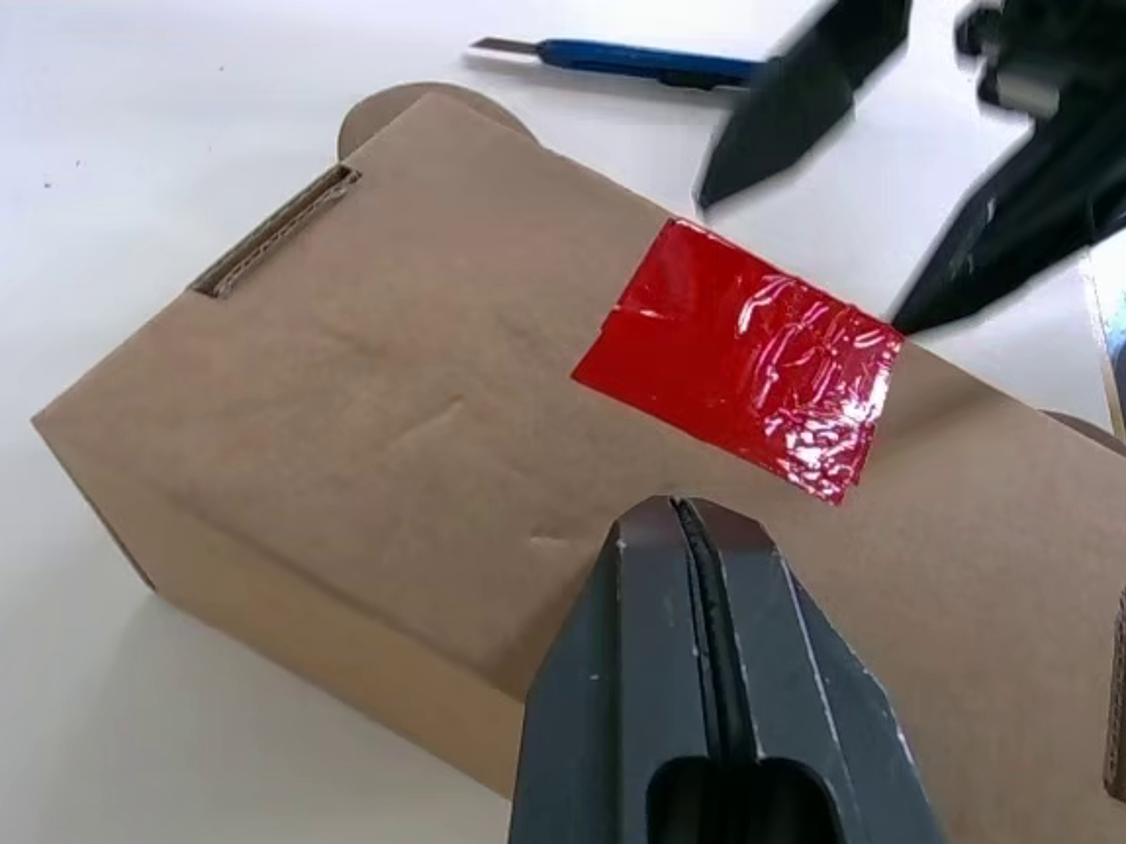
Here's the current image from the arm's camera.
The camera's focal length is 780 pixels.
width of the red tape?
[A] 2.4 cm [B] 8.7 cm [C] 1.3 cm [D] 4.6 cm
[D] 4.6 cm
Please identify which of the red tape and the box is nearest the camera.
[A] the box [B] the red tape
[A] the box
